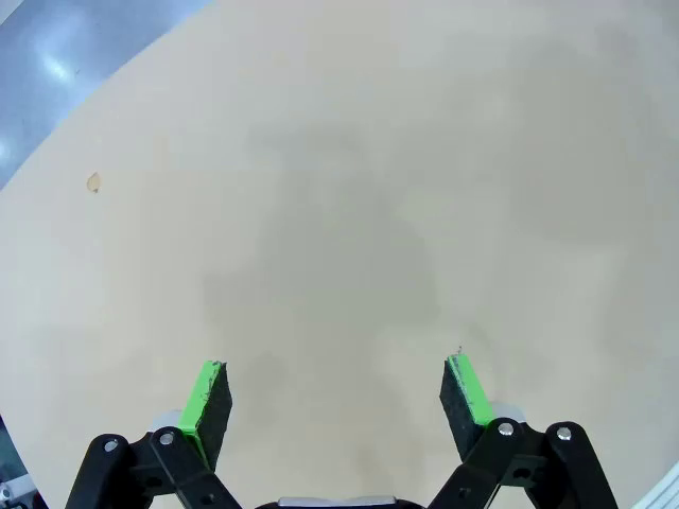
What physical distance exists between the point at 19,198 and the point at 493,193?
44.9 cm

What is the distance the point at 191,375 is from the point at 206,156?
0.547ft

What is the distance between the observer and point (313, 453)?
244 mm

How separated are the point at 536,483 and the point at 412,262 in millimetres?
176

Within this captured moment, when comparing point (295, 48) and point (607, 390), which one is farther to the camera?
point (295, 48)

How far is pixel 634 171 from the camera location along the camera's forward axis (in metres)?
0.24

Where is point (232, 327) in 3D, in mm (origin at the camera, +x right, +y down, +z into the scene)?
(-74, 47, 260)

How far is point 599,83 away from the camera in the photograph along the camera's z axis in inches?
10.03

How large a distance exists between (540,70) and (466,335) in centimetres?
22.4

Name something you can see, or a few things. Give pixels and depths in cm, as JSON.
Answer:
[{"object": "bare tan table", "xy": [341, 211], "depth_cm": 26.3}]

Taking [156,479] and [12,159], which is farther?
[12,159]

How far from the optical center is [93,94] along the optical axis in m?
0.30

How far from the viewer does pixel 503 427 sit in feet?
0.31

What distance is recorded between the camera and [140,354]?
0.27 m

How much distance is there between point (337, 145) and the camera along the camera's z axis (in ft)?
0.88

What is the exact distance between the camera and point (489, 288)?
0.25m

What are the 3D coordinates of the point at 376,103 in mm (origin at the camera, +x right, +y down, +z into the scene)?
(28, -117, 270)

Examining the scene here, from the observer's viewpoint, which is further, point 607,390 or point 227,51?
point 227,51
